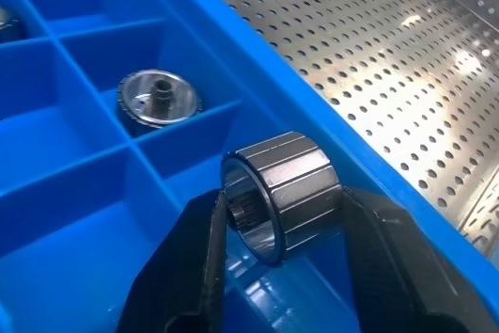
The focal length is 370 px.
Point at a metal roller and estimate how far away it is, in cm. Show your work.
Location: (282, 186)
Opposite edges: (260, 143), (301, 246)
Span in the image = sqrt((301 - 260)**2 + (246 - 143)**2) = 111 px
True span ~ 2.8 cm
Distance = focal length * true span / span in the image = 370 * 2.8 / 111 = 9.3 cm
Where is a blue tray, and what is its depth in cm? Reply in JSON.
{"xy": [60, 203], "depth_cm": 12.2}
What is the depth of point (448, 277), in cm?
6.1
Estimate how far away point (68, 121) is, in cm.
15.8
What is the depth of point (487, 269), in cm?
10.9
